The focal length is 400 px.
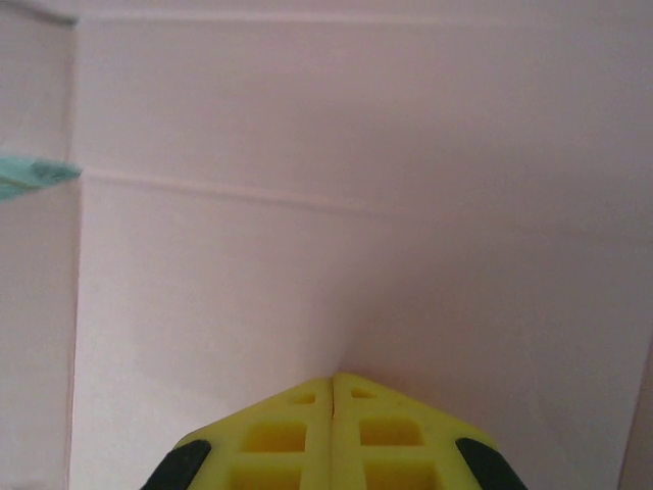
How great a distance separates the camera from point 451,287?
0.087m

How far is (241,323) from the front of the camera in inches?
4.06

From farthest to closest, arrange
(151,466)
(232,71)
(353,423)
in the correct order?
1. (151,466)
2. (232,71)
3. (353,423)

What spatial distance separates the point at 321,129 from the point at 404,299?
43 millimetres

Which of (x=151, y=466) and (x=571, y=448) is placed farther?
(x=151, y=466)

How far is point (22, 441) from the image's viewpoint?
13.0 centimetres

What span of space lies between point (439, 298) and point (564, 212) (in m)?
0.031

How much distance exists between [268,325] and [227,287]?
15 mm

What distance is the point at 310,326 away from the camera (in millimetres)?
97

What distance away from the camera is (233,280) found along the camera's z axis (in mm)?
103

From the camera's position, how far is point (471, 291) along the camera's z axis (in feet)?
0.282

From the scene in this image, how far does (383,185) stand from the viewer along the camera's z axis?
3.49 inches

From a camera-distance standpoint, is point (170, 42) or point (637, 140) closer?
point (637, 140)

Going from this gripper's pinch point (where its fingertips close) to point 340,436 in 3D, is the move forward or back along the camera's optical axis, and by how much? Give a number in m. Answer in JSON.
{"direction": "back", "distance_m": 0.028}

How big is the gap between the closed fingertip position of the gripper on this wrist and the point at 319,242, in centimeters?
3.6

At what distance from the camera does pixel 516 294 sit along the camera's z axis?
0.084m

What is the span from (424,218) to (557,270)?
0.029 m

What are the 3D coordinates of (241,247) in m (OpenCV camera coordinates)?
(-0.022, 0.001, 0.101)

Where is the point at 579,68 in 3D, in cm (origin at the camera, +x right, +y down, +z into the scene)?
(5.1, -3.6, 8.0)

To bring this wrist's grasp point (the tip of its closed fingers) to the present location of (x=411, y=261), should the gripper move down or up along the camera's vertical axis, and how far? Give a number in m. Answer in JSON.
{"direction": "up", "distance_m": 0.032}

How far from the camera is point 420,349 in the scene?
0.090m

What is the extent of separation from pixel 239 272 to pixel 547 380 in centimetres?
7.5

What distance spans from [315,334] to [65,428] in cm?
9.4

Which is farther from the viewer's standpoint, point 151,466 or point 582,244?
point 151,466

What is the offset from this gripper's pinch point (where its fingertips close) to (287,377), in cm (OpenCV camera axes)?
(-1.1, -0.2, 0.7)

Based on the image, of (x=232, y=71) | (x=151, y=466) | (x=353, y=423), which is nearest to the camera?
(x=353, y=423)

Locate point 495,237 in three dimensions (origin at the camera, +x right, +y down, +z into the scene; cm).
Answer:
(3.5, -0.2, 8.4)
